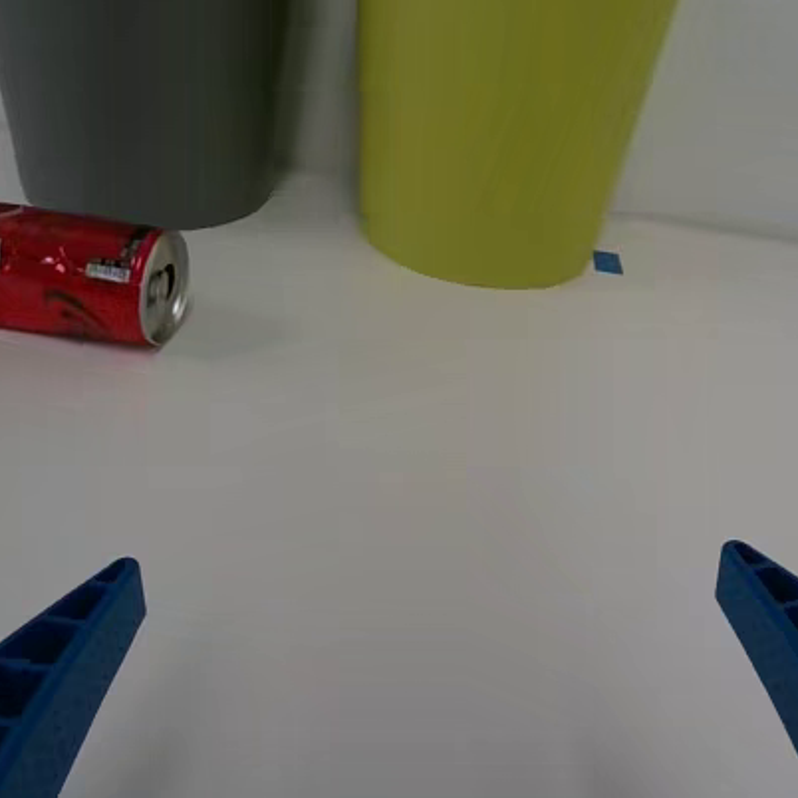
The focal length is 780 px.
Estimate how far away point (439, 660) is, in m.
0.23
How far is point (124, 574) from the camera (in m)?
0.14
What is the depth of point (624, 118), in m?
0.44
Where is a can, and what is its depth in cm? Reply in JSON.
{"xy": [22, 268], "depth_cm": 32.5}
